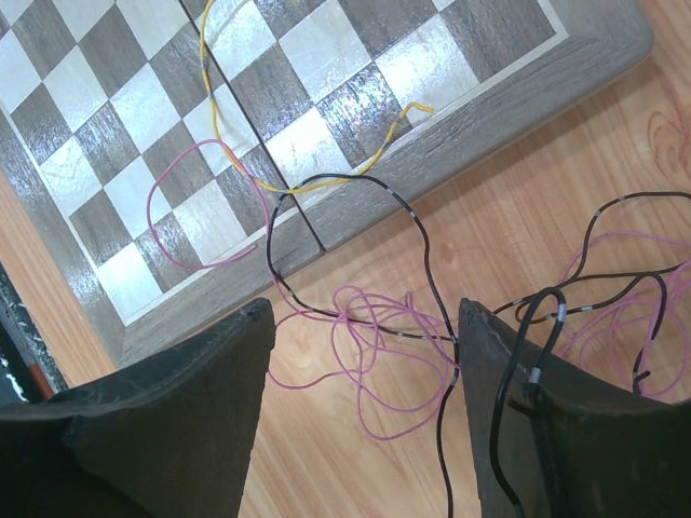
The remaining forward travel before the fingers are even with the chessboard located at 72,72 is 12.9 centimetres.
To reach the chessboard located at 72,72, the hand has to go left.
